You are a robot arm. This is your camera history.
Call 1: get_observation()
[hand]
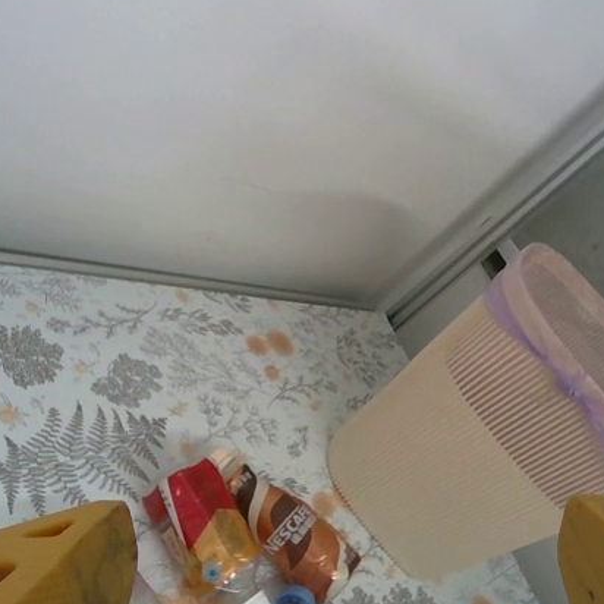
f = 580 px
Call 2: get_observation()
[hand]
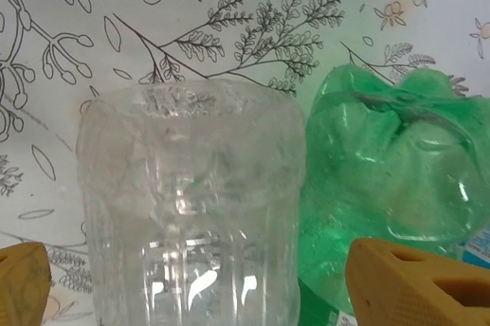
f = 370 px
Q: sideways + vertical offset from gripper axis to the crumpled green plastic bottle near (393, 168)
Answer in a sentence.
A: Before approaching the crumpled green plastic bottle near (393, 168), the arm must first move 5 centimetres right and 2 centimetres up.
